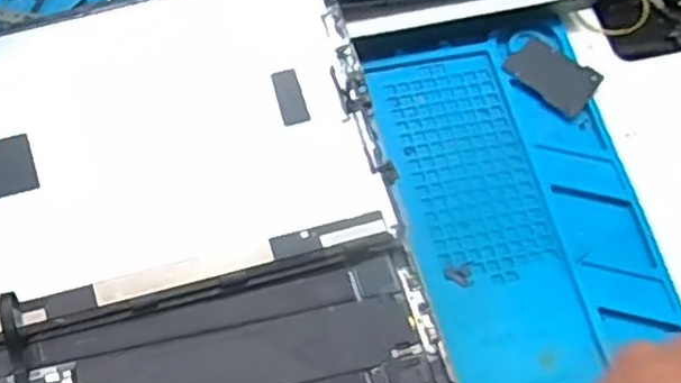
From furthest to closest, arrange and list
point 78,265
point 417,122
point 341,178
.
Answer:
1. point 417,122
2. point 341,178
3. point 78,265

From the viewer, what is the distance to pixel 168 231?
0.368m

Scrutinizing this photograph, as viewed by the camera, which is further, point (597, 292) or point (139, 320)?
point (597, 292)

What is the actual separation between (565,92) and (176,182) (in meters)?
0.236

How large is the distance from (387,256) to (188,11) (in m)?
0.172

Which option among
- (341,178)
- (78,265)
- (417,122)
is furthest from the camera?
(417,122)

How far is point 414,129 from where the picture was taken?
0.445m

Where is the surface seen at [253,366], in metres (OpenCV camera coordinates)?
(-0.044, 0.088, 0.362)

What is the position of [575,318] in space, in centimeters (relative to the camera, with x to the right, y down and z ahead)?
(11.9, 6.9, 41.4)

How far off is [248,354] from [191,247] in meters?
0.062

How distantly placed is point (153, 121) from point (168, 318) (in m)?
0.105

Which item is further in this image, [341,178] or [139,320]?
[341,178]

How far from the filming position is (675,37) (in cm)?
51.4

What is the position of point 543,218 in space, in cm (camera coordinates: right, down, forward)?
(10.6, 1.7, 43.5)

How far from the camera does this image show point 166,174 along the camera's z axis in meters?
0.378

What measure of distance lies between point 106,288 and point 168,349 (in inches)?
1.74

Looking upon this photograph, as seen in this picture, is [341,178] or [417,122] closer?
[341,178]

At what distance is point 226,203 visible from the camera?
0.379m

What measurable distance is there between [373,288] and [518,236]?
0.292 ft

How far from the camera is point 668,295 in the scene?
1.395 ft

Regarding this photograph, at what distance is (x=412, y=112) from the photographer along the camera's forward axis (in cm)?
44.9

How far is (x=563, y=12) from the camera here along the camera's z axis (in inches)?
19.70

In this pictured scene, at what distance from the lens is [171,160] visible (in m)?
0.381
